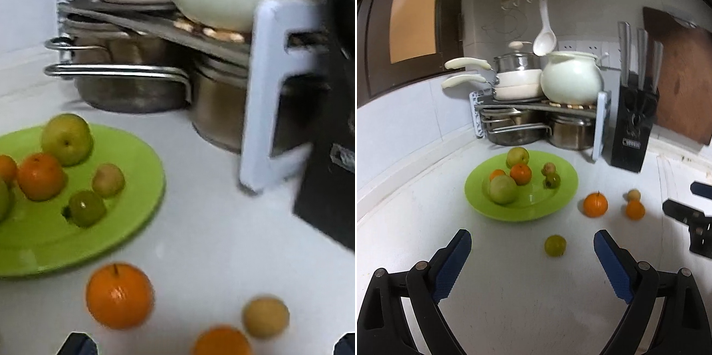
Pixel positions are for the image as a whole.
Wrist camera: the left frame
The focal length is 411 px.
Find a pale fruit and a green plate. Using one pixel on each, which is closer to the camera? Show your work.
Pale fruit: pixel (267, 316), depth ≈ 23.6 cm
Green plate: pixel (117, 228), depth ≈ 29.3 cm
Compare the depths: 23.6 < 29.3
Answer: pale fruit
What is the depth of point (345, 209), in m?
0.306
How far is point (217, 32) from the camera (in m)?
0.322
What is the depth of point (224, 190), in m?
0.371
